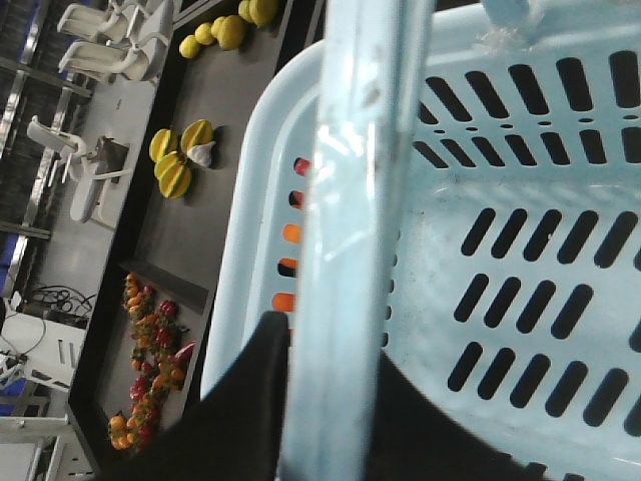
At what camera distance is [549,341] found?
267 millimetres

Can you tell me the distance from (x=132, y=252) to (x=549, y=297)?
1.34 m

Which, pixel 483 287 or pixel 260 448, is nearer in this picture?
pixel 260 448

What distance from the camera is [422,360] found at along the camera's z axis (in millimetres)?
309

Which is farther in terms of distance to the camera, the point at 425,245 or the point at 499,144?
the point at 425,245

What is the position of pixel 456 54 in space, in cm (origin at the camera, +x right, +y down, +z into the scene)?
(5.8, -6.4, 19.4)

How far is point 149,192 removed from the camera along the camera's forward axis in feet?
4.79

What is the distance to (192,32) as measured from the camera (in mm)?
1423

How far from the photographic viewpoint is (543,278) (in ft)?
0.90

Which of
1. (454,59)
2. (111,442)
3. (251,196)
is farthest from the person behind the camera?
(111,442)

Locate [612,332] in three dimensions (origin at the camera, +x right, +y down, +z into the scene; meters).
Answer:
(0.152, 0.057, 0.250)

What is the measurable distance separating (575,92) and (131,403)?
4.053 ft

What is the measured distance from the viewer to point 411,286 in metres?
0.32

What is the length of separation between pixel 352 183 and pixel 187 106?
1.41 meters

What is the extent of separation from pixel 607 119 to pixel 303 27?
79.0 centimetres

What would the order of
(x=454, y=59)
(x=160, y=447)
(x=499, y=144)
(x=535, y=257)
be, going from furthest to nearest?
1. (x=535, y=257)
2. (x=499, y=144)
3. (x=454, y=59)
4. (x=160, y=447)

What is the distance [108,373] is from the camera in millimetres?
1374

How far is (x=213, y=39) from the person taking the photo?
4.367 feet

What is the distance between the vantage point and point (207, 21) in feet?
4.36

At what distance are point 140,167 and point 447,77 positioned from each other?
1.33 meters

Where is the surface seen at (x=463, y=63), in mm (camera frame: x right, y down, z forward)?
(61, -61, 197)

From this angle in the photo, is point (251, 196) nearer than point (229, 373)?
No

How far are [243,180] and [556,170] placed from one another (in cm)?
16.6
